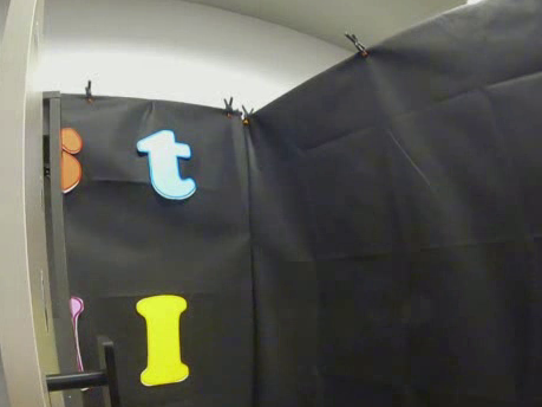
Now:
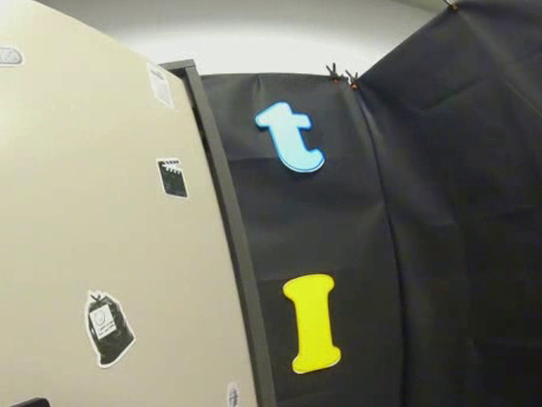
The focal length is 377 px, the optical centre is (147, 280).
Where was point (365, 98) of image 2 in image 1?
[252, 134]
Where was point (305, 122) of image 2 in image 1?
[185, 151]
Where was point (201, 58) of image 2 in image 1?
[101, 79]
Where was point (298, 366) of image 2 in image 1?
[146, 379]
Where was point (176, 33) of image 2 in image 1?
[91, 50]
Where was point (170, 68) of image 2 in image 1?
[38, 94]
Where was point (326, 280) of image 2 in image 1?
[179, 302]
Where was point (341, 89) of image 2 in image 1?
[232, 123]
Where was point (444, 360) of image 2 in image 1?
[291, 385]
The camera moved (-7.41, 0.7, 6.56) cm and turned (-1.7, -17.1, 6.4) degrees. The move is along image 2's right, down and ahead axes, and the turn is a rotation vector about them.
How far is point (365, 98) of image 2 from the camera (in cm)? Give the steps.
Same point in image 1: (252, 134)
Lens distortion: too large to triangulate
Estimated depth: about 90.9 cm
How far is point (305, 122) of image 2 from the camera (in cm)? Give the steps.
Same point in image 1: (185, 151)
Lens distortion: too large to triangulate
Estimated depth: about 94.5 cm
